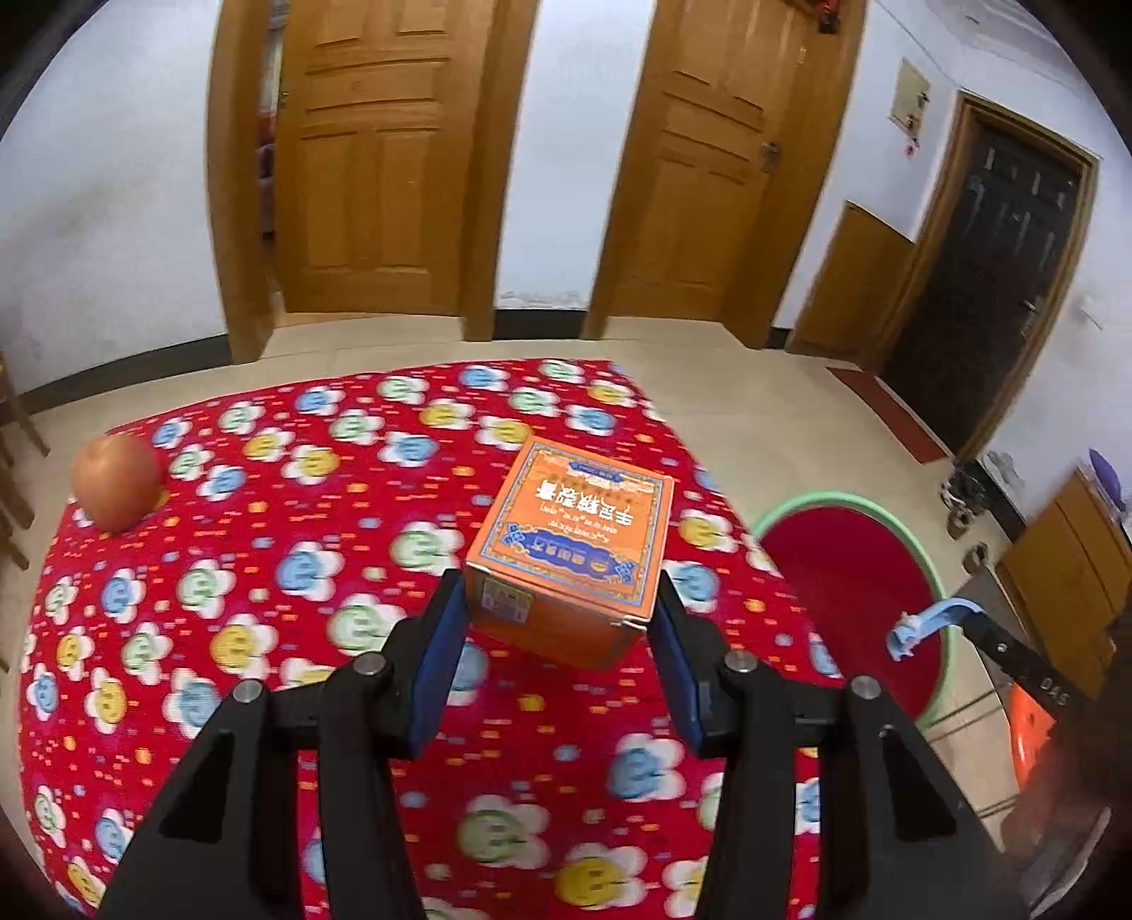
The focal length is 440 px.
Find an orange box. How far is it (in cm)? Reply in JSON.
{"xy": [577, 549], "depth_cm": 10.1}
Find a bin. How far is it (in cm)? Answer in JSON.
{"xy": [843, 578], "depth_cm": 39.1}
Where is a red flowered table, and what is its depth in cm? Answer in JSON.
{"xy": [284, 567], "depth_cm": 20.8}
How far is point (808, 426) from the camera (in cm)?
150.6
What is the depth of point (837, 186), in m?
1.33
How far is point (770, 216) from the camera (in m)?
1.59
